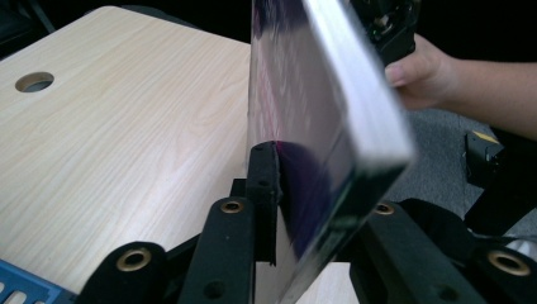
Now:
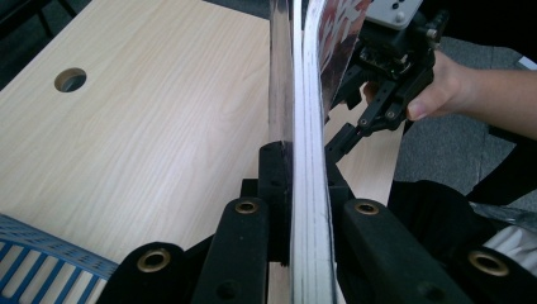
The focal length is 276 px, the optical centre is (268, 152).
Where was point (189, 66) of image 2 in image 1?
[166, 76]
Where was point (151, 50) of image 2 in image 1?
[129, 61]
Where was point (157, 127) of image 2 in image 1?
[123, 128]
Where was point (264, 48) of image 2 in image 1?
[244, 65]
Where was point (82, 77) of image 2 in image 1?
[50, 82]
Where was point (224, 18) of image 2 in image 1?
[207, 40]
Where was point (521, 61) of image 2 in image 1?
hidden
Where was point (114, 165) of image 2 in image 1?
[65, 163]
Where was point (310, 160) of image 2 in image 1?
moved
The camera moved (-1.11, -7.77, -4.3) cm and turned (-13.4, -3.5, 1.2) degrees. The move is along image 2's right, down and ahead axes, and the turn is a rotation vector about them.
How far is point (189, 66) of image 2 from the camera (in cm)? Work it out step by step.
Match in image 1: (166, 76)
Lens distortion: small
Without the rotation = (166, 76) rotated by (13.4, 3.5, -1.2) degrees = (174, 5)
Shift in y = 5 − 66 = -61 px
Pixels from centre = 5 − 152 = -147 px
Depth = (focal length × move down − pixels from centre × move ahead) / shift = (276 × (-7.77) − (-147) × (-4.3)) / (-61) = (-2144.52 − 632.1) / (-61) = -2776.62 / (-61) = 45.5 cm
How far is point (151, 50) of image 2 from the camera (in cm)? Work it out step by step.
Match in image 1: (129, 61)
Lens distortion: small
Without the rotation = (129, 61) rotated by (13.4, 3.5, -1.2) degrees = (133, -11)
Shift in y = -11 − 50 = -61 px
Pixels from centre = -11 − 152 = -163 px
Depth = (focal length × move down − pixels from centre × move ahead) / shift = (276 × (-7.77) − (-163) × (-4.3)) / (-61) = (-2144.52 − 700.9) / (-61) = -2845.42 / (-61) = 46.6 cm
